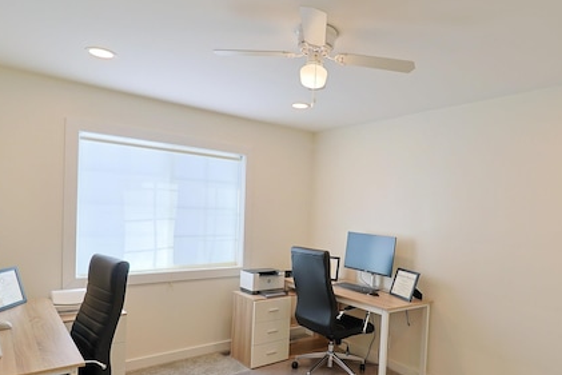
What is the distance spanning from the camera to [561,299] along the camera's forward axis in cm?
246

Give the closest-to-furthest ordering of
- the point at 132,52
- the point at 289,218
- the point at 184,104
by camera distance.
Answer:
1. the point at 132,52
2. the point at 184,104
3. the point at 289,218

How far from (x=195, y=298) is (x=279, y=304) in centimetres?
81

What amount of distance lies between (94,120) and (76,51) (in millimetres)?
846

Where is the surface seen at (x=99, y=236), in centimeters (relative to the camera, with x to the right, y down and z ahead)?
(-151, 43, 353)

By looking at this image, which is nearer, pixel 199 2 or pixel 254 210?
pixel 199 2

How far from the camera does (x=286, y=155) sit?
4502 millimetres

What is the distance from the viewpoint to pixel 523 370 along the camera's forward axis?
8.55 feet

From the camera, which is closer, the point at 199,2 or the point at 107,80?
the point at 199,2

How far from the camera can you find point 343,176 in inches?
168

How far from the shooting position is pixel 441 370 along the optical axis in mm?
3142

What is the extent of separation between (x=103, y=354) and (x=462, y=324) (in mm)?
2555

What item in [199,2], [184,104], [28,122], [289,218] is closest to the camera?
[199,2]

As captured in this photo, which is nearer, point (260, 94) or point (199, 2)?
point (199, 2)

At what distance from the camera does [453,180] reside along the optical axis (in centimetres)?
321

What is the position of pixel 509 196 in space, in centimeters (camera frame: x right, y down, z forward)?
(170, 7, 282)

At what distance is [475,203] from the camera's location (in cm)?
303

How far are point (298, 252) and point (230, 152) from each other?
1310mm

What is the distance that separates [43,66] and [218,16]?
5.34ft

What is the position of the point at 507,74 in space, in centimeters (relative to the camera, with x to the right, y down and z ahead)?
(144, -71, 246)

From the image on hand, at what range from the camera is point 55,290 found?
126 inches

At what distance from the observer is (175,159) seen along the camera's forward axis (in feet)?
12.9

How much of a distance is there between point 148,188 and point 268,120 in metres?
1.36
